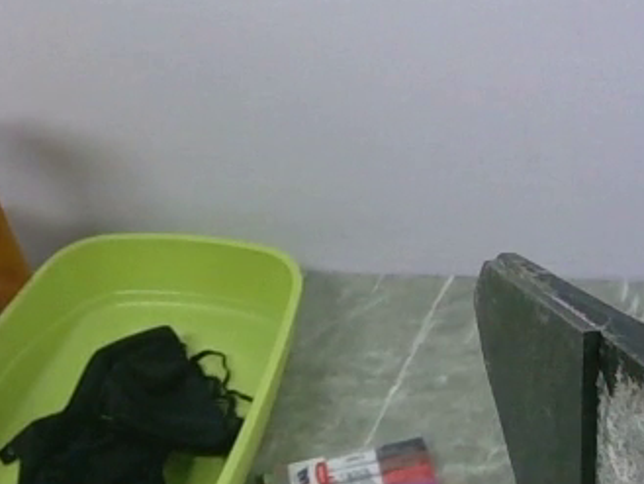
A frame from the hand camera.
Prompt: Taking 80 mm as the threshold, is the spot at (x=507, y=367) beyond it from the camera? True or false?
Response: true

Prompt: Depth reading at the spot at (x=151, y=220)? Tell me briefly.
Response: Close to 911 mm.

Prompt: Please give distance of the spot at (x=412, y=232) from the spot at (x=507, y=367). Answer in a sentence.
Response: The distance is about 720 mm.

